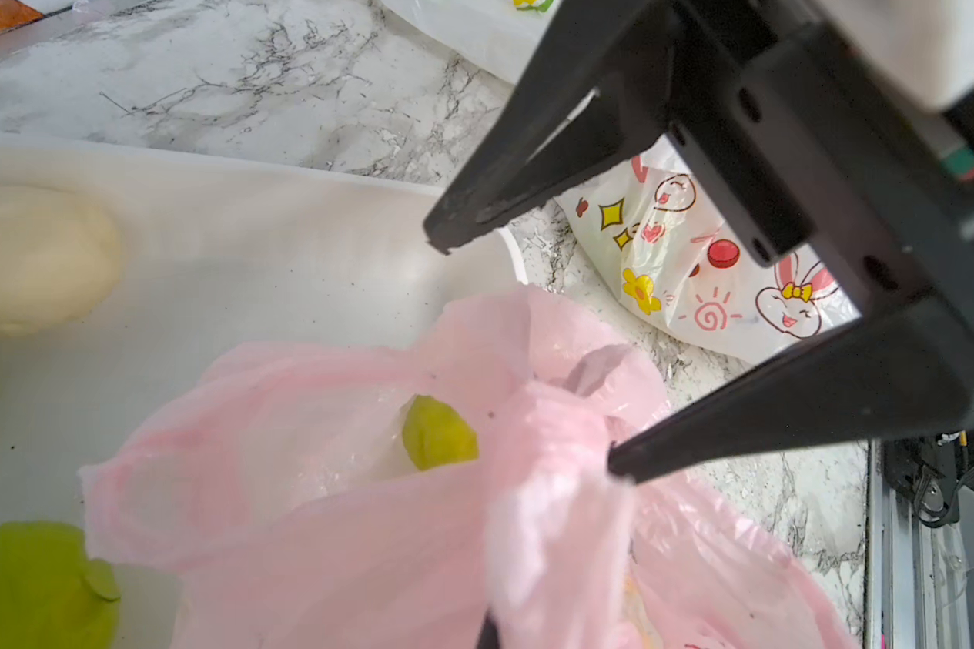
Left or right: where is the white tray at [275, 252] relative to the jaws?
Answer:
Horizontally, the white tray at [275, 252] is offset from the gripper to the left.
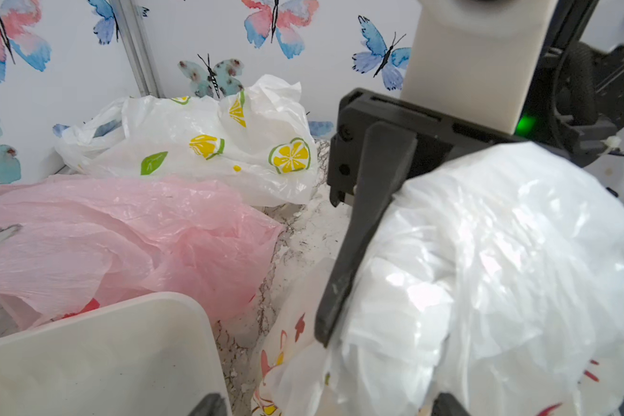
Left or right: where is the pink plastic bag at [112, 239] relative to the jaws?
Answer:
Horizontally, the pink plastic bag at [112, 239] is offset from the gripper to the left.
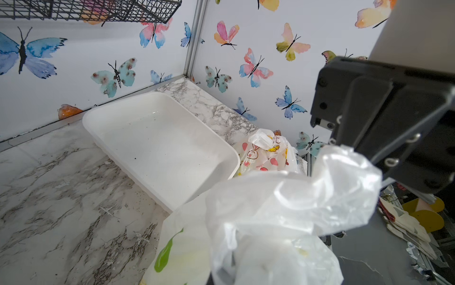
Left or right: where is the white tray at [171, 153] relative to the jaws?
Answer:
Horizontally, the white tray at [171, 153] is offset from the gripper to the left.
